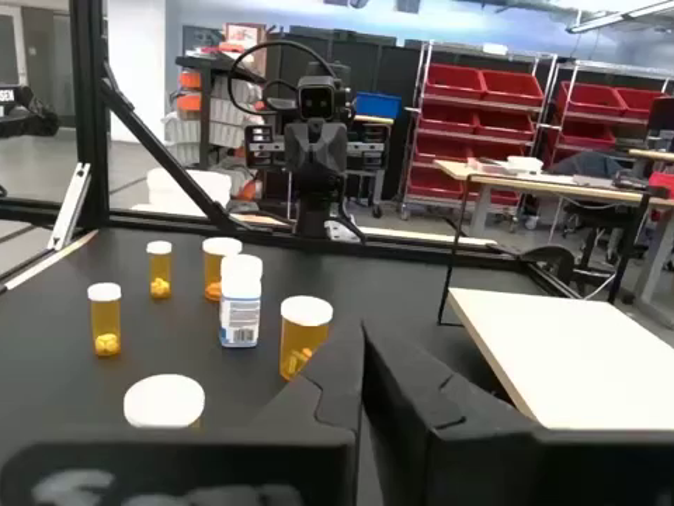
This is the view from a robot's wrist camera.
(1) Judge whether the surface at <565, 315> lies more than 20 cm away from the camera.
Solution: Yes.
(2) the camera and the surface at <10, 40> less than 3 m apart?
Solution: No.
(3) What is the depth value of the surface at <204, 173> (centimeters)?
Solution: Approximately 242.6 cm.
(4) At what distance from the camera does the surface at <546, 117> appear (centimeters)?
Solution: Approximately 440.7 cm.
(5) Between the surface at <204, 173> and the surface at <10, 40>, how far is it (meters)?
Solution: Approximately 3.192 m.
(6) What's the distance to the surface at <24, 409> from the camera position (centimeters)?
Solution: Approximately 32.5 cm.
